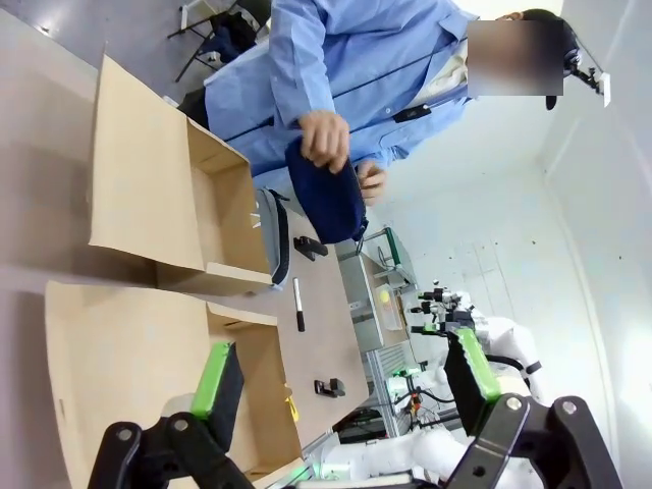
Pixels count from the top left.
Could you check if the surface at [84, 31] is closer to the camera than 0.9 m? no
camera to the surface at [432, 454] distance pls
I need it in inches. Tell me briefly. The camera is separated from the surface at [432, 454] by 33.5 in.
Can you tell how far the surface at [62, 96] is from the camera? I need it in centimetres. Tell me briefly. The range from the camera to the surface at [62, 96] is 36.6 cm.
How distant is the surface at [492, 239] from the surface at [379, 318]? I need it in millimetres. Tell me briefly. The real-world distance between the surface at [379, 318] and the surface at [492, 239] is approximately 1847 mm.
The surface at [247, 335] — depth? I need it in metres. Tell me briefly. From the viewpoint of this photo, the surface at [247, 335] is 0.595 m away.
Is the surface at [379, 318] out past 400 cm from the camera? no
